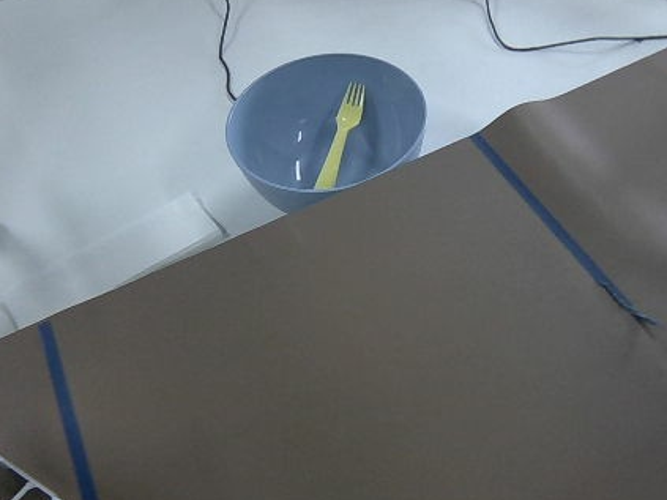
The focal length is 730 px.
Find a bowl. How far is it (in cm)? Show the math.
Position in the image: (281, 123)
Opposite edges: (235, 160), (415, 84)
Apparent size = sqrt((415 - 235)**2 + (160 - 84)**2) = 195 px
True size ~ 19.4 cm
Depth = focal length * true size / apparent size = 730 * 19.4 / 195 = 72.6 cm
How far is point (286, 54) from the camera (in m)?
0.919
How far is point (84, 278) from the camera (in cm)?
73.1
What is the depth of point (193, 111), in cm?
86.7
